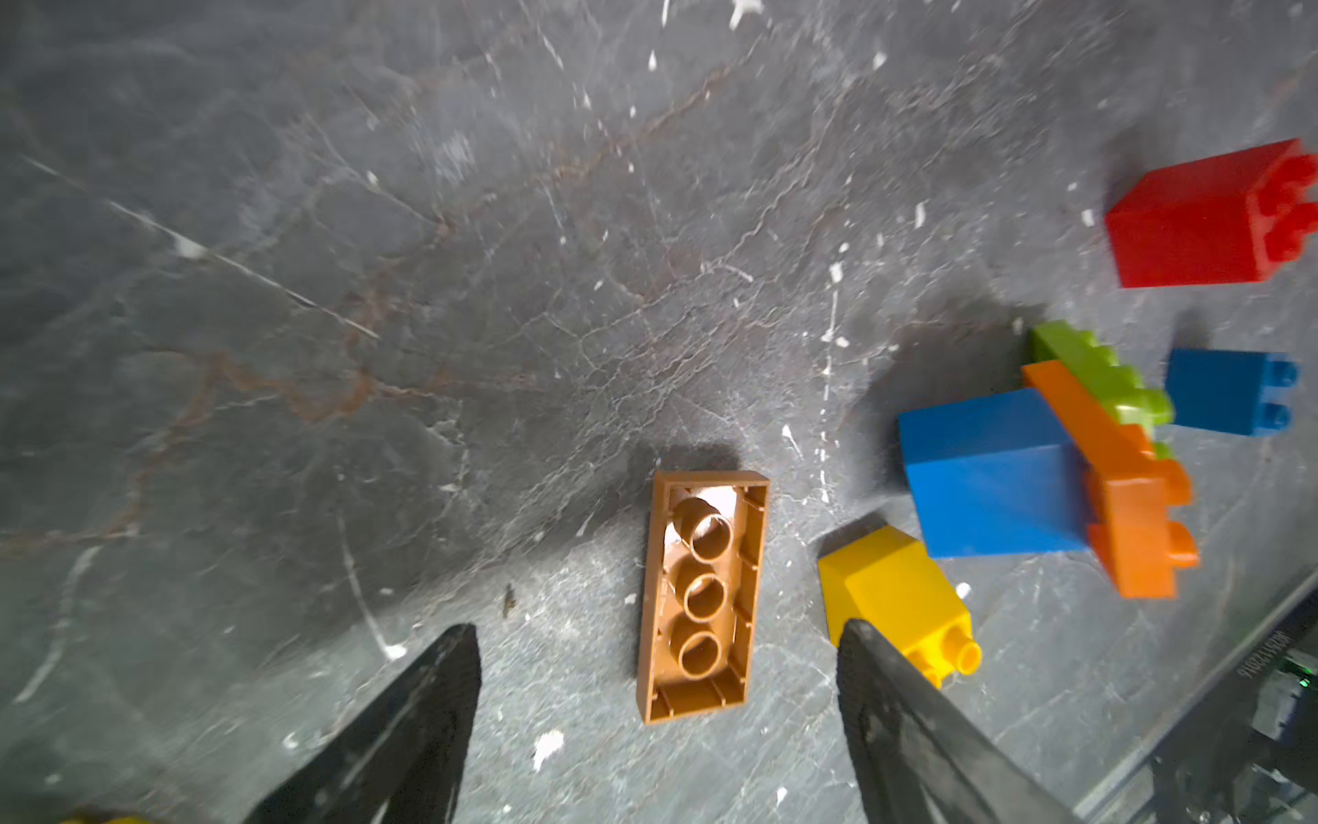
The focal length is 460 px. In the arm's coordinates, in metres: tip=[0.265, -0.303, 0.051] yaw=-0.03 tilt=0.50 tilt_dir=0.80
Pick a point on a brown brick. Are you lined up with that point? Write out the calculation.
Brown brick: pixel (702, 596)
Where the gripper would land: (614, 577)
Error right in the picture ≈ 0.023 m
Error up in the picture ≈ -0.006 m
Picture right, in the arm's axes = (cos(yaw), sin(yaw)) = (cos(-0.03), sin(-0.03)) = (1.000, -0.030)
Picture up, in the arm's axes = (-sin(yaw), cos(yaw)) = (0.030, 1.000)
Move = error right · picture right + error up · picture up = 0.023 · (1.000, -0.030) + (-0.006) · (0.030, 1.000) = (0.023, -0.007) m
Goal = tip + move = (0.265, -0.303) + (0.023, -0.007) = (0.288, -0.310) m
Length of the move = √(0.023² + (-0.007)²) = 0.024 m
Lined up (within 0.02 m)? 0.024 ≥ 0.02, so no
